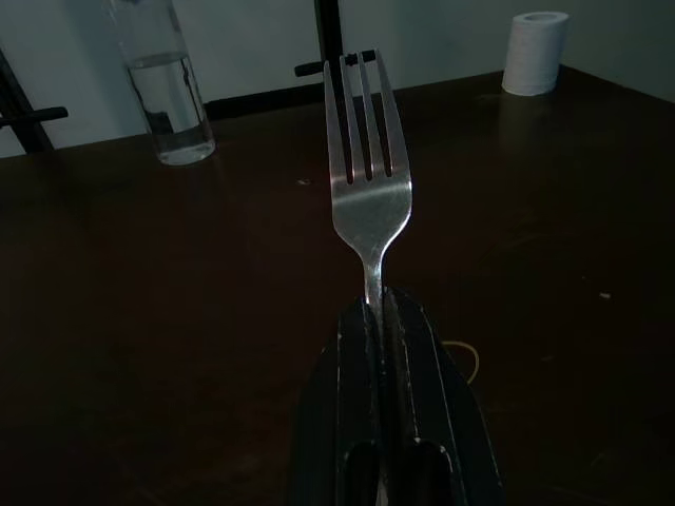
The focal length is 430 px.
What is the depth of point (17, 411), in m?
0.248
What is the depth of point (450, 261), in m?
0.325
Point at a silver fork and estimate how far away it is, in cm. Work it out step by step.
Location: (371, 208)
Endpoints: (331, 195), (411, 190)
Apparent span = sqrt((411 - 331)^2 + (195 - 190)^2) = 80 px
Actual span: about 2.2 cm
Distance = focal length * actual span / apparent span = 430 * 2.2 / 80 = 11.8 cm
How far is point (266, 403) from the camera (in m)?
0.237
